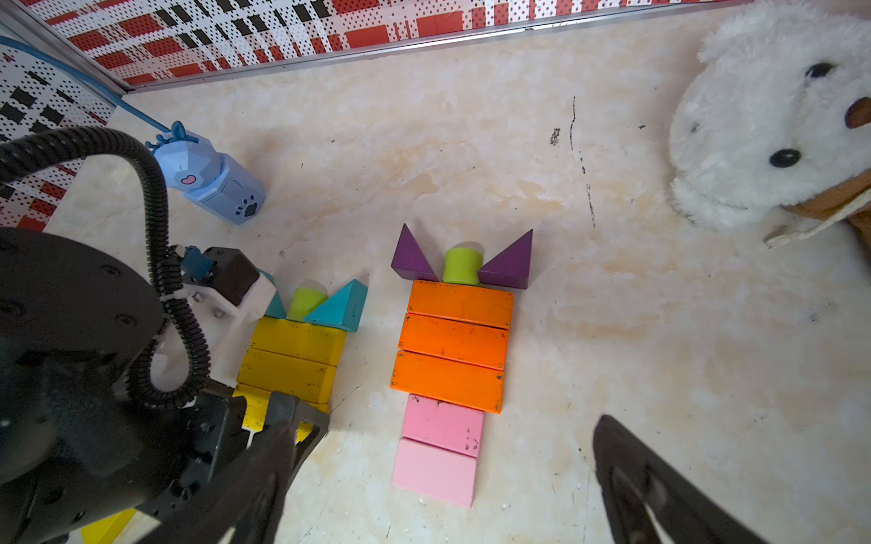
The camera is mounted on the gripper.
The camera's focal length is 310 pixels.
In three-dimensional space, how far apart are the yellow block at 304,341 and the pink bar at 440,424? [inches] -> 5.6
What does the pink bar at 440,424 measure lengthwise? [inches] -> 2.3
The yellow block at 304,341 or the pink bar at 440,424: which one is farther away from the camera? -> yellow block
